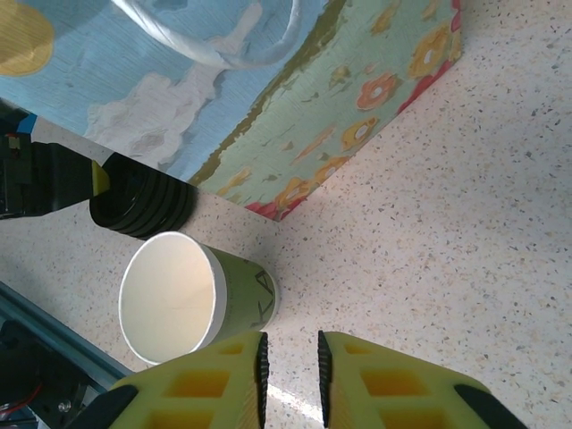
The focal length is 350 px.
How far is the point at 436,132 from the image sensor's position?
0.922 feet

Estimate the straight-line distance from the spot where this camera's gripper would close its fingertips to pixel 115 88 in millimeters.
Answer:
134

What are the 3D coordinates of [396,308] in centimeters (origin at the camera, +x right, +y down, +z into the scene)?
(8.4, 7.0, 26.8)

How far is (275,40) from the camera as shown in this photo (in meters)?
0.180

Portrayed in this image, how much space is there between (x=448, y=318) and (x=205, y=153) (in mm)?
204

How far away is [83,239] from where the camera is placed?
0.467 meters

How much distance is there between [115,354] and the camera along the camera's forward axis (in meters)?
0.395

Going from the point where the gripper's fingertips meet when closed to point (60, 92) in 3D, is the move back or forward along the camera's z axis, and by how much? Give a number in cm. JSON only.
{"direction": "forward", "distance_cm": 4.8}

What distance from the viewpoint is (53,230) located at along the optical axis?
505mm

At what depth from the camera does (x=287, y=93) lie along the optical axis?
0.209 metres

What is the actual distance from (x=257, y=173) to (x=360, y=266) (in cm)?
11.4

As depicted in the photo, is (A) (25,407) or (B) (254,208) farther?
(A) (25,407)

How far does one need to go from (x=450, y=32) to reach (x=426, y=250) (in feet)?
0.522

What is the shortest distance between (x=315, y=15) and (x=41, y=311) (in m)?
0.518

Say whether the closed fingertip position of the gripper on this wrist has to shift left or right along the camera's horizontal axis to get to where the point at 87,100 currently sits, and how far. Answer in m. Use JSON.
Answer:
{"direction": "left", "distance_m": 0.088}

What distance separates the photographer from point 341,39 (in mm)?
198

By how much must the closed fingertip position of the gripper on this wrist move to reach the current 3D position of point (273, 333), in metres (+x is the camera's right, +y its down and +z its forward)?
(-0.013, 0.068, 0.217)

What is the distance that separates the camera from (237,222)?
1.163ft

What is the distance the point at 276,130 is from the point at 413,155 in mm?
125

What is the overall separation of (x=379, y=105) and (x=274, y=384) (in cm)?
24.6

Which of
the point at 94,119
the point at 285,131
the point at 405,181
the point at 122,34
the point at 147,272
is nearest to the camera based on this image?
the point at 122,34

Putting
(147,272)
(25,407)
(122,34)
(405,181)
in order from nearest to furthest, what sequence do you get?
(122,34)
(147,272)
(405,181)
(25,407)

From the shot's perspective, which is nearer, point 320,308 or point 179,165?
point 179,165

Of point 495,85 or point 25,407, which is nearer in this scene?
point 495,85

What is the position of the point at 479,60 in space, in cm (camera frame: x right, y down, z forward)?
(15.3, -12.6, 27.7)

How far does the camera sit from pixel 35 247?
1.696 feet

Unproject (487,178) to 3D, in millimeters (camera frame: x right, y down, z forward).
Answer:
(148, -29, 257)
